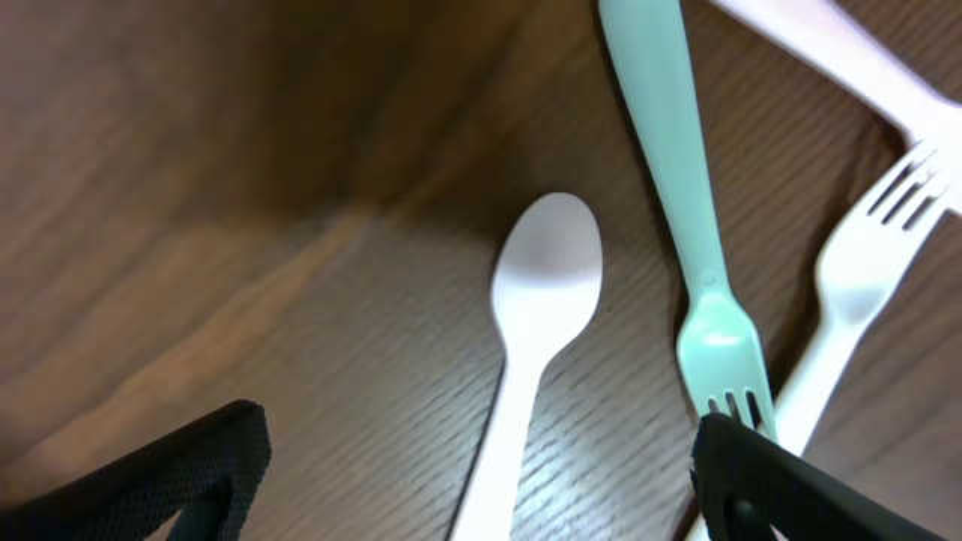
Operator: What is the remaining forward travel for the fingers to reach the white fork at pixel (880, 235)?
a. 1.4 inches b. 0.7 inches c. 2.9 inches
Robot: c. 2.9 inches
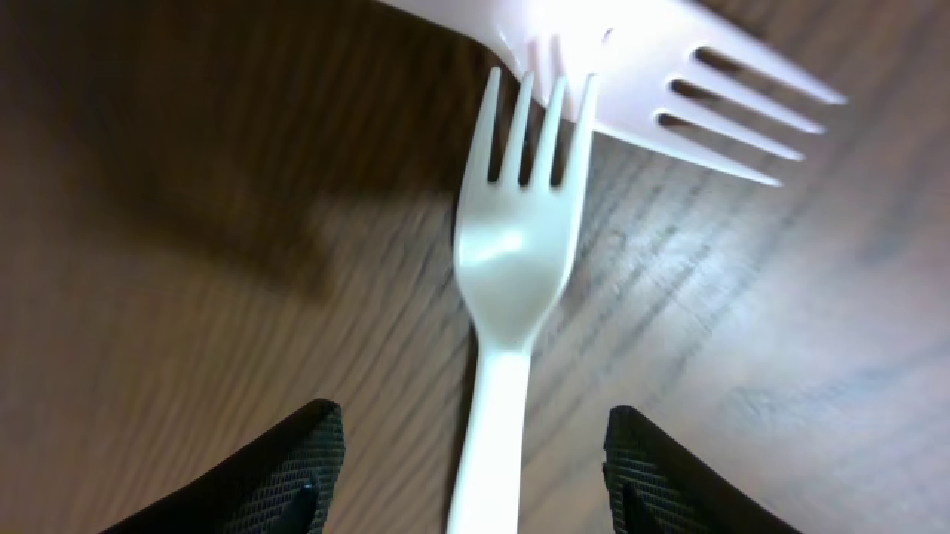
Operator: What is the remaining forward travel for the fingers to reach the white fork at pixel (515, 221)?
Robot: 0.8 inches
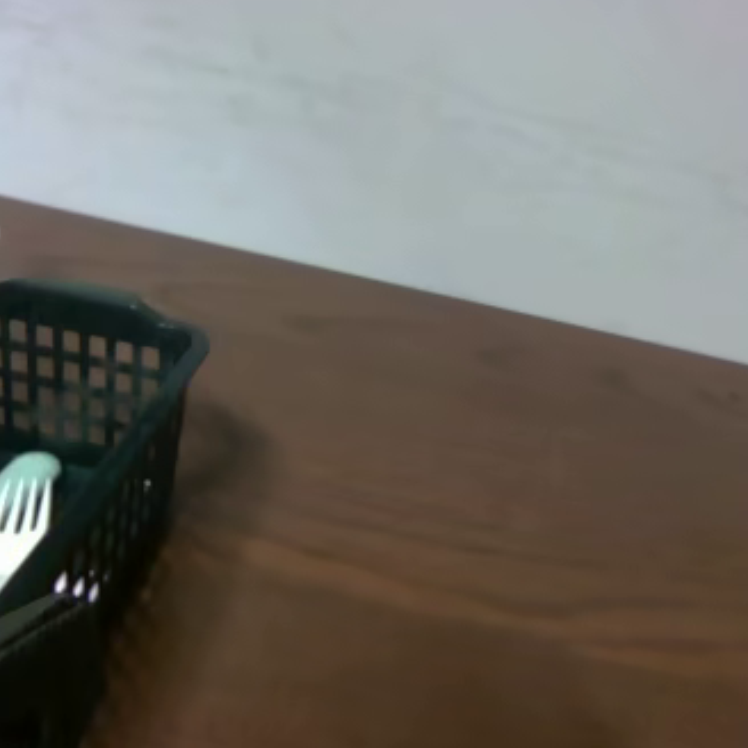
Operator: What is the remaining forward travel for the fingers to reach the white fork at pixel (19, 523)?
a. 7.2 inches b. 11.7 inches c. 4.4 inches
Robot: a. 7.2 inches
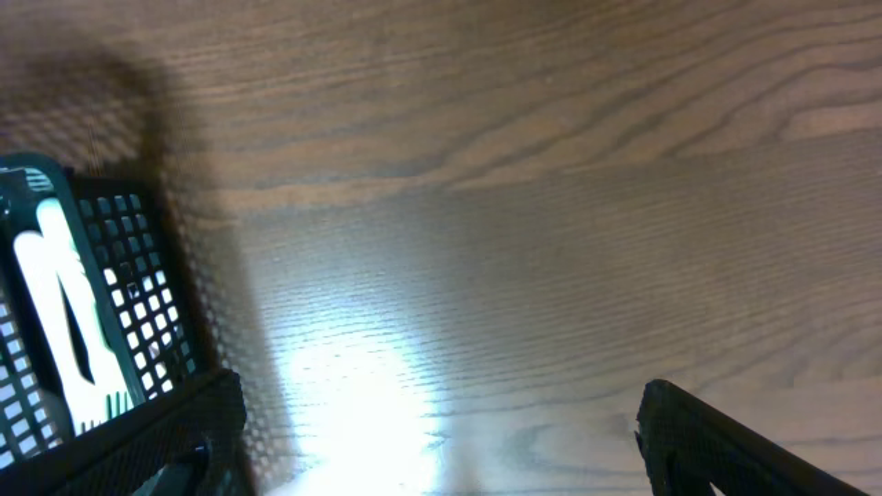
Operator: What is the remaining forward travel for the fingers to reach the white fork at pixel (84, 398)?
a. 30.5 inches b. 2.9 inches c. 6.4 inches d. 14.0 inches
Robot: c. 6.4 inches
